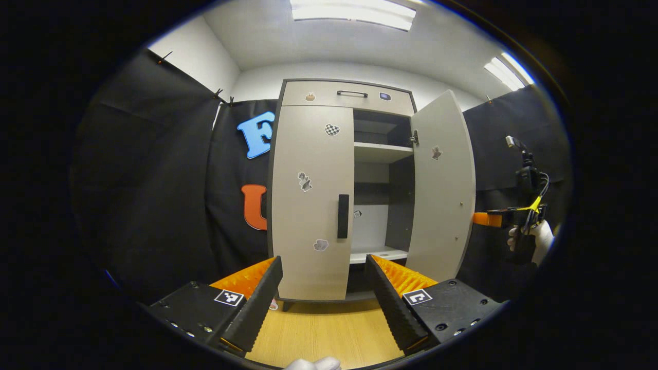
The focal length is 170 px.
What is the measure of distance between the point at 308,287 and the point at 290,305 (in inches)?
7.57

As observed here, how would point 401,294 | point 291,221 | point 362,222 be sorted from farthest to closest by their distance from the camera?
point 362,222 → point 291,221 → point 401,294

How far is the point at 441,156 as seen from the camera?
368 millimetres

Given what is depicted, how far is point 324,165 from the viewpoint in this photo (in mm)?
488

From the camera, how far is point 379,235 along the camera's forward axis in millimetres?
782

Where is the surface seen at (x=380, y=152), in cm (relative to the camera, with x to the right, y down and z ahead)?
(19.9, -14.6, 58.7)

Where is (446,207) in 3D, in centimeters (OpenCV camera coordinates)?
(31.5, 6.1, 34.8)

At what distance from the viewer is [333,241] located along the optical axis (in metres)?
0.485

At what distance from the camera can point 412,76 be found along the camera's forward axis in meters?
1.254

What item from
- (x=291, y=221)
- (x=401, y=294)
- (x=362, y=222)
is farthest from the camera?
(x=362, y=222)

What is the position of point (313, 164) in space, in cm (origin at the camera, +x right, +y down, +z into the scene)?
(-4.0, -7.7, 48.5)

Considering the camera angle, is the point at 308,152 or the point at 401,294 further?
the point at 308,152

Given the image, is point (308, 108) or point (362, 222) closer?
point (308, 108)

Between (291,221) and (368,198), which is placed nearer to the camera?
(291,221)

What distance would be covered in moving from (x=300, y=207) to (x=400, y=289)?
41.8 cm

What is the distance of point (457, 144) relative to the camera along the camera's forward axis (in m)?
0.305

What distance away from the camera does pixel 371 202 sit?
2.561ft

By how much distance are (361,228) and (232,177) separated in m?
0.791

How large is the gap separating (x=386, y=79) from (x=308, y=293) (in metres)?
1.920

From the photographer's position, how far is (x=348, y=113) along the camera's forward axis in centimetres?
50.5

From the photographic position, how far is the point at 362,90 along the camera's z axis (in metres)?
0.514

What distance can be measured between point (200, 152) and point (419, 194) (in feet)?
3.527

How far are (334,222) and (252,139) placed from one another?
77.6 centimetres
